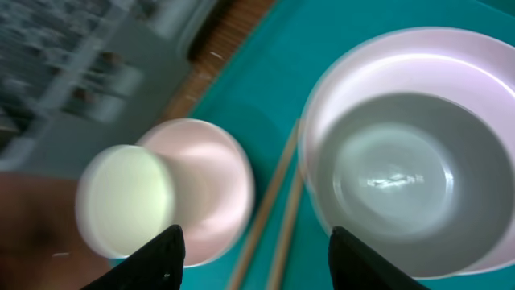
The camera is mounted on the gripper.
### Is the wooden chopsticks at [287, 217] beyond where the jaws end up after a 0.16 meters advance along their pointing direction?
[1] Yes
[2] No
2

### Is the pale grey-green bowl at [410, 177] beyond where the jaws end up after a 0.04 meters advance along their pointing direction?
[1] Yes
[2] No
1

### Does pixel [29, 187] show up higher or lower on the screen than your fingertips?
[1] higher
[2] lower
1

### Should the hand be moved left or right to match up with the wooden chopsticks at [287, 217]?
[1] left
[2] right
2

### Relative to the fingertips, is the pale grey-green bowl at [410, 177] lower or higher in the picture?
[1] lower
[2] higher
2

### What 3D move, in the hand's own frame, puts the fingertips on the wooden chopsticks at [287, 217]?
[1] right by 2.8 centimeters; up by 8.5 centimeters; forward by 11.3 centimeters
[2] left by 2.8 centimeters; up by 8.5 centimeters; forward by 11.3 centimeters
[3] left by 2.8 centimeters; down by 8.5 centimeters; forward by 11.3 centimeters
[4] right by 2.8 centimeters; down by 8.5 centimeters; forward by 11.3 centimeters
4

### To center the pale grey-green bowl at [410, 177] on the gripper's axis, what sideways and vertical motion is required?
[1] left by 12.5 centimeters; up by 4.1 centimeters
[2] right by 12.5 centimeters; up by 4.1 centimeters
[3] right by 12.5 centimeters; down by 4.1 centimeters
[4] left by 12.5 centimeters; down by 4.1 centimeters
3

